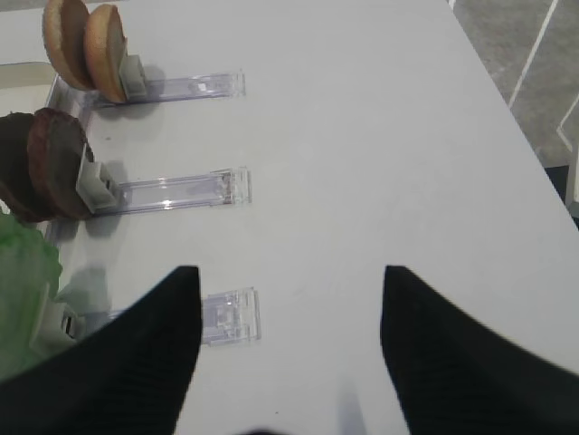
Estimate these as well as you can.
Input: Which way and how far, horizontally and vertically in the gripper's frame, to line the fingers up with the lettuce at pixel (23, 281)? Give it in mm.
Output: To line the gripper up with the lettuce at pixel (23, 281) in its own frame, it should move 148 mm left and 63 mm down.
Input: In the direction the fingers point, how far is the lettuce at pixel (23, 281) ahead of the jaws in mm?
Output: Along the tool axis, the lettuce at pixel (23, 281) sits beyond the tool tip by 110 mm.
